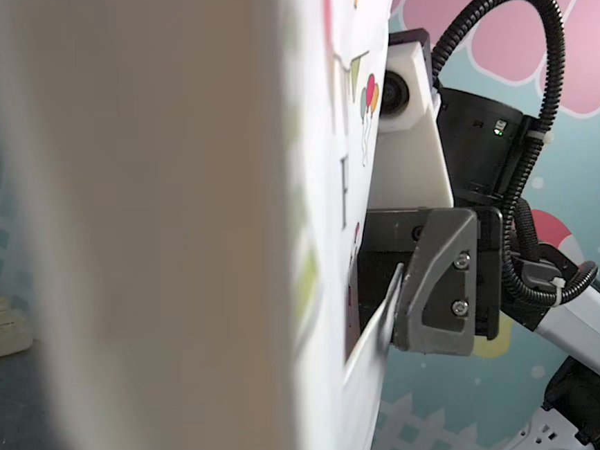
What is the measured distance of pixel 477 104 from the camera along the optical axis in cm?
29.2

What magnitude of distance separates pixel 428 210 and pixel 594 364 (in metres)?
0.297

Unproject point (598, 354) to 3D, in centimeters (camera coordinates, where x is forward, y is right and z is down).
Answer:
(39.6, 26.0, 10.7)

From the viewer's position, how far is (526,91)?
0.657m

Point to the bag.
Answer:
[189,305]

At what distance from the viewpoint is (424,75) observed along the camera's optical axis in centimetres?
21.7

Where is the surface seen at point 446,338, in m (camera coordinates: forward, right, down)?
(0.187, 0.060, 0.044)

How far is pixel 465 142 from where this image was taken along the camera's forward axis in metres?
0.294

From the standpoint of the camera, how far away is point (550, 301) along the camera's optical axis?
1.147 ft

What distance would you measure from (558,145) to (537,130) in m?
0.444

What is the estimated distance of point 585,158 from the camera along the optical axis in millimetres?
661

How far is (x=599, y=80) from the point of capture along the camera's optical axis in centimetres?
64.5

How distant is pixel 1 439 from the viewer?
54.3 cm
